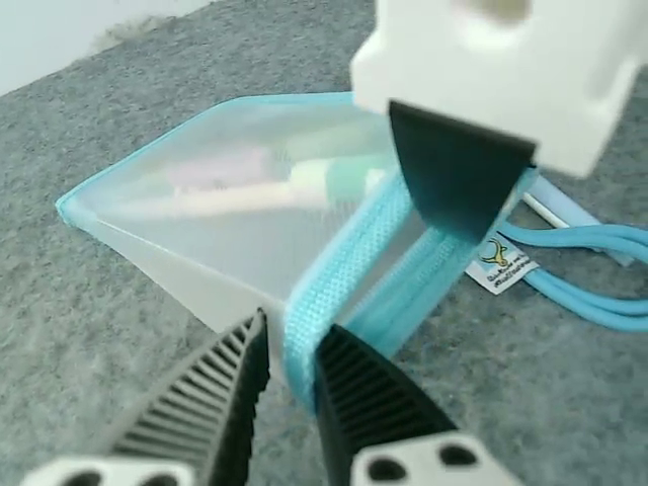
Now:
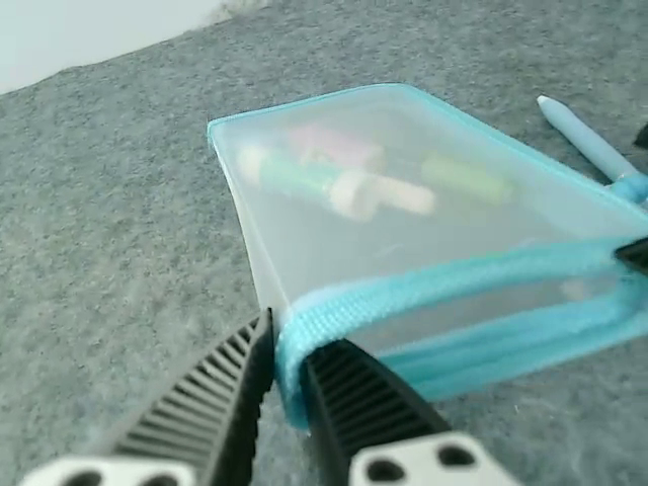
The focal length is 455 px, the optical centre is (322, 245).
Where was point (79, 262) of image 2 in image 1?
out of view
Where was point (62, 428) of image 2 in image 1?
out of view
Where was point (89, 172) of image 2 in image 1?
out of view
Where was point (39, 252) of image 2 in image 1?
out of view
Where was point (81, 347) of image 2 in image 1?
out of view
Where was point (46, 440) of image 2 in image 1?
out of view
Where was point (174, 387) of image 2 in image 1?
on the gripper
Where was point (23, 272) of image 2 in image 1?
out of view
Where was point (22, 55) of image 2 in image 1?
out of view
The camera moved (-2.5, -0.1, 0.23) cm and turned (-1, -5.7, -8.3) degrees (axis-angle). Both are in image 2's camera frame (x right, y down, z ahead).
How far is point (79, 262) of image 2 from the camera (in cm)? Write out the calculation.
Same point in image 1: out of view, so can't triangulate
Depth ≈ 24.5 cm
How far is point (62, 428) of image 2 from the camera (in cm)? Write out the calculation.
Same point in image 1: out of view, so can't triangulate
Depth ≈ 19.4 cm
